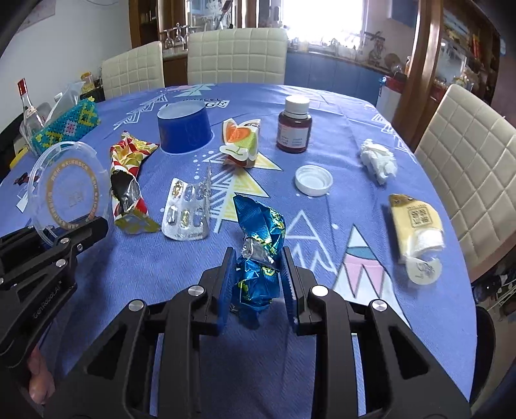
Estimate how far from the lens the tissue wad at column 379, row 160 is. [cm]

It's about 19.9 cm away.

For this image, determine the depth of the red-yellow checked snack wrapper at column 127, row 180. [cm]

The depth is 14.8 cm.

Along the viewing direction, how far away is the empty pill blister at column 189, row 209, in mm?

Looks like 183 mm.

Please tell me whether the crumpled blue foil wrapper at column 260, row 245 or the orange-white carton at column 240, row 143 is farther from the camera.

The orange-white carton is the farther one.

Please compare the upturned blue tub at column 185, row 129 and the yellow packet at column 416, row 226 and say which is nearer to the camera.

I'd say the yellow packet.

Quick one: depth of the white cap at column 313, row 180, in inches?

The depth is 8.1 in.

